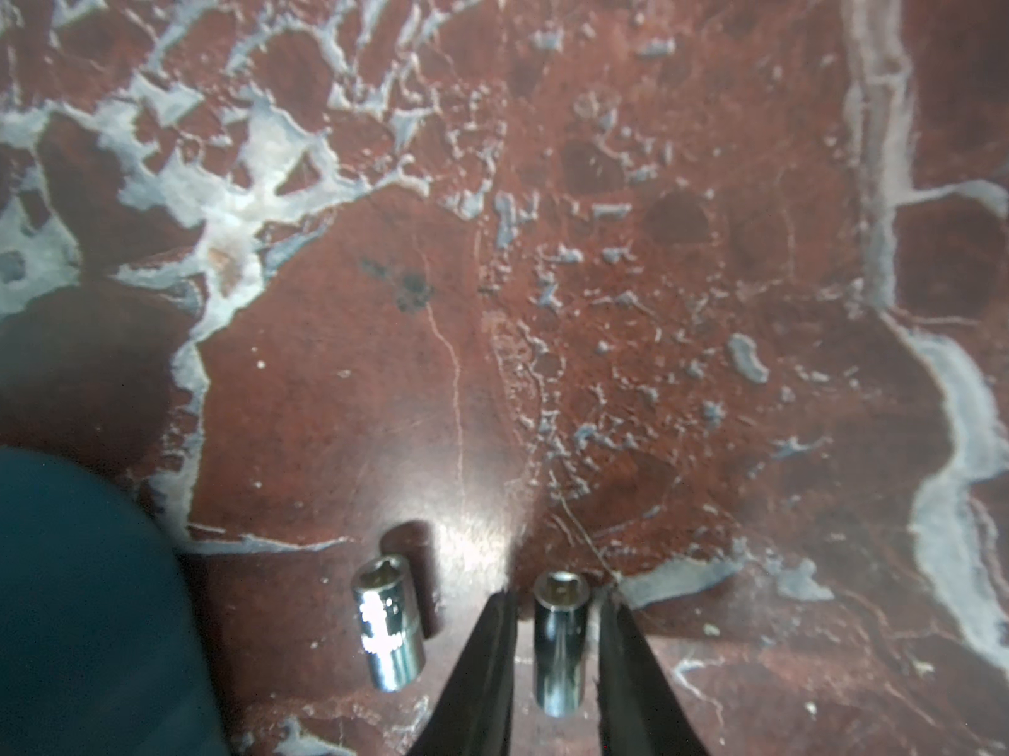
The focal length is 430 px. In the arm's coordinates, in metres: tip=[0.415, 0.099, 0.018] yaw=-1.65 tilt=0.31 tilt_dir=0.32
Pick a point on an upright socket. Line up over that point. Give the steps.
Upright socket: pixel (560, 647)
Where the gripper would land: (556, 614)
Gap right in the picture: about 0.002 m
Gap up in the picture: about -0.001 m
Picture right, in the arm's axes = (cos(yaw), sin(yaw)) = (cos(-1.65), sin(-1.65)) = (-0.079, -0.997)
Picture up, in the arm's axes = (-sin(yaw), cos(yaw)) = (0.997, -0.079)
Move = gap right * picture right + gap up * picture up = 0.002 * (-0.079, -0.997) + (-0.001) * (0.997, -0.079) = (-0.001, -0.002) m
Goal = tip + move = (0.415, 0.099) + (-0.001, -0.002) = (0.414, 0.097) m
Distance to move = sqrt((-0.001)^2 + (-0.002)^2) = 0.002 m
Already lined up (within 0.02 m)? 0.002 < 0.02, so yes
